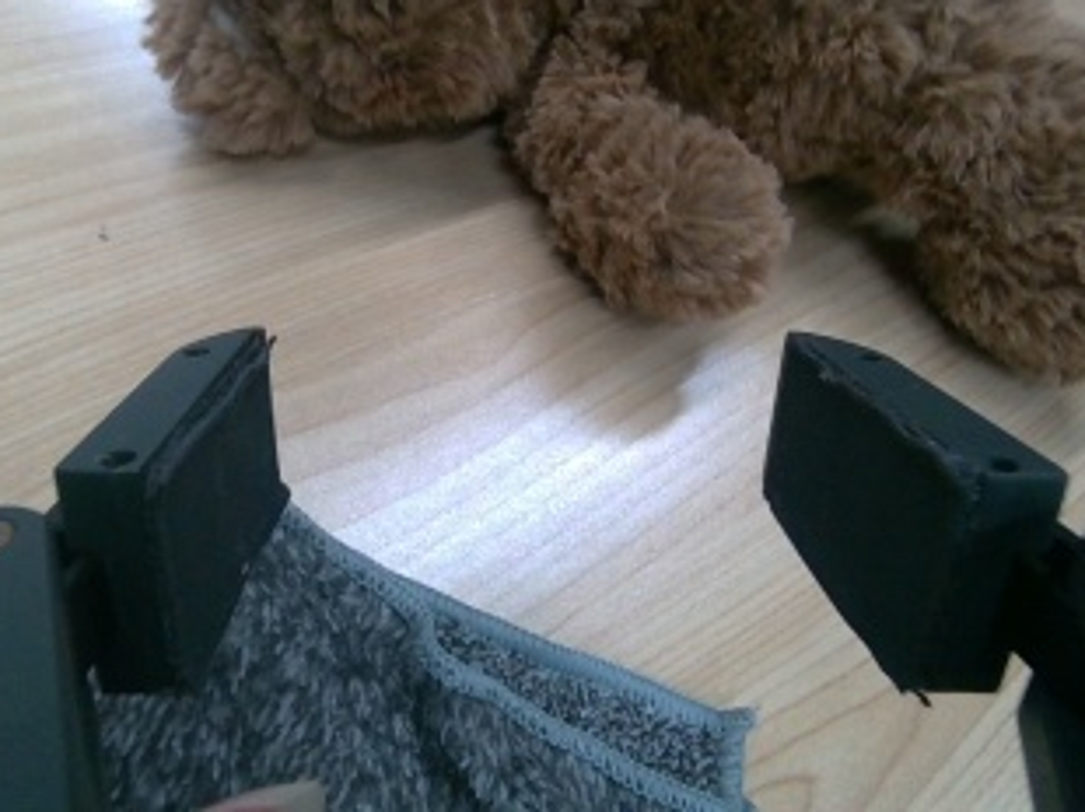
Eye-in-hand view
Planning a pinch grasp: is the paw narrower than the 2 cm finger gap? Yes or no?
no
